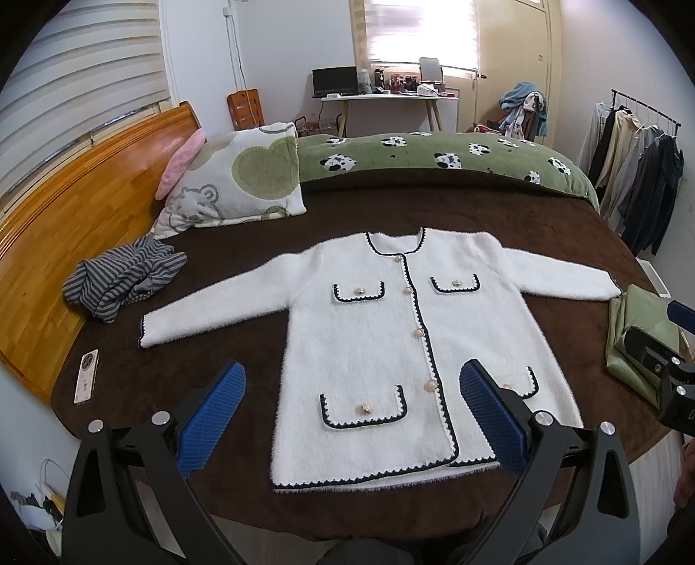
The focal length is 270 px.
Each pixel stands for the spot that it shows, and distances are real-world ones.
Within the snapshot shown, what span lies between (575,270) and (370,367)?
651mm

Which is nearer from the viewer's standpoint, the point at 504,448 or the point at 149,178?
the point at 504,448

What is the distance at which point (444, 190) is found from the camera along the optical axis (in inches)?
35.17

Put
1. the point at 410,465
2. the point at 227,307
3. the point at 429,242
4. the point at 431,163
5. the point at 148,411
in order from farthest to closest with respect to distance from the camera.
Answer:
the point at 431,163, the point at 429,242, the point at 227,307, the point at 148,411, the point at 410,465

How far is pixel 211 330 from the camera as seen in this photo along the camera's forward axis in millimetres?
527

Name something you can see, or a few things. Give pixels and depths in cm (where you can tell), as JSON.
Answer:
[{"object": "phone", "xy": [85, 376]}, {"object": "bear pillow", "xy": [234, 183], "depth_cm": 81.3}, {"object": "brown bed cover", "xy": [434, 208], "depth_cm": 81.5}, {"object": "white fuzzy cardigan", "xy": [391, 330], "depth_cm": 48.8}, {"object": "striped grey garment", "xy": [121, 278], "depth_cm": 57.3}]

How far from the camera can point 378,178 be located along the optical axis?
0.893 meters

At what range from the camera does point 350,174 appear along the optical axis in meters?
0.883

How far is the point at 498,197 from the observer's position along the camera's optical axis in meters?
0.851

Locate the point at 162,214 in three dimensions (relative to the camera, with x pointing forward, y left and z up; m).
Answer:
(0.851, 0.747, 0.299)

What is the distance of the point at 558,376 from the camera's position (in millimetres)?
349

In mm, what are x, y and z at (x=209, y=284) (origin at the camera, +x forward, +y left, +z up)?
(640, 368, 12)

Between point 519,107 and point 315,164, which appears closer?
point 315,164

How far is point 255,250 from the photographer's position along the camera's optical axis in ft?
2.378

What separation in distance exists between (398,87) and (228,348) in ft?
7.008

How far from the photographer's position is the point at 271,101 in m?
1.910

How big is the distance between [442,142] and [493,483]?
1.077m

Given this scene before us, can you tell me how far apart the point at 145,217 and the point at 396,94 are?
1.822 meters
